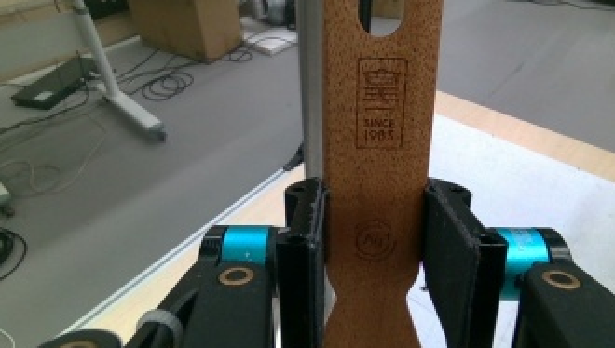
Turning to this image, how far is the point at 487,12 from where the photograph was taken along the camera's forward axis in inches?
110.96

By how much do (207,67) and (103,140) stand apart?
0.718 meters

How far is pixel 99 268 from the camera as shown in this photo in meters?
1.243

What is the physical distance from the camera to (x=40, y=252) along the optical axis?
51.42 inches

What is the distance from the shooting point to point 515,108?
1.885 metres

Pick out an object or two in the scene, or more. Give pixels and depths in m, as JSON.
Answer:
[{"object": "handle", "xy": [377, 201], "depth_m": 0.089}]

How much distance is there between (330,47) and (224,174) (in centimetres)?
150.7

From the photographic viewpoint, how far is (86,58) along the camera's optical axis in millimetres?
2273

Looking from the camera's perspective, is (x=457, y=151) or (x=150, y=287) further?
(x=457, y=151)

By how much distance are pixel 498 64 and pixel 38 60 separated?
2206 mm

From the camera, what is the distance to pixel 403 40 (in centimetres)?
8.5

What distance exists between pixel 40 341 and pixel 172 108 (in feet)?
3.700

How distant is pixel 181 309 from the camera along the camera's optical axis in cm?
7.1

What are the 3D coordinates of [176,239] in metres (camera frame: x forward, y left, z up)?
(1.319, 0.418, -0.210)

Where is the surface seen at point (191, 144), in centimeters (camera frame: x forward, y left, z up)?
(171.1, 47.5, 12.1)

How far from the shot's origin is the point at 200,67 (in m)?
2.247

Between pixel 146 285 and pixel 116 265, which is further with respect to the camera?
pixel 116 265

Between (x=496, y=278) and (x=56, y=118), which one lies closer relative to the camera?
(x=496, y=278)
